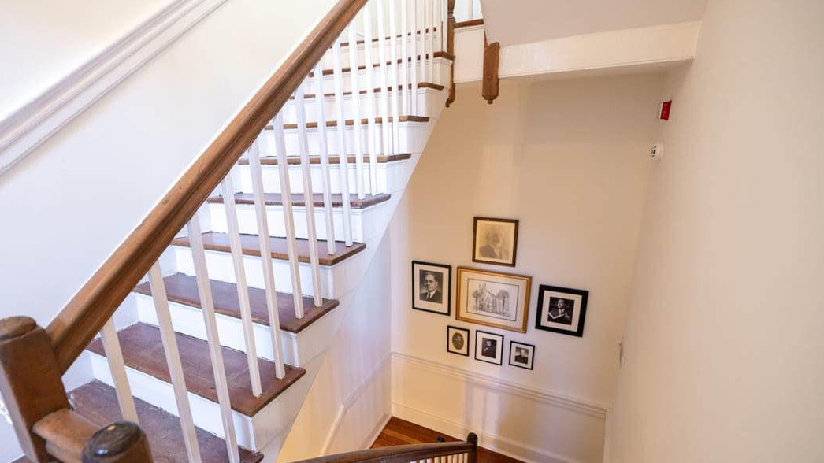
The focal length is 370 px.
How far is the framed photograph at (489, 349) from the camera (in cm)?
320.8
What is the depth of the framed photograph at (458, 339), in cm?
334.0
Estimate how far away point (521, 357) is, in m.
3.068
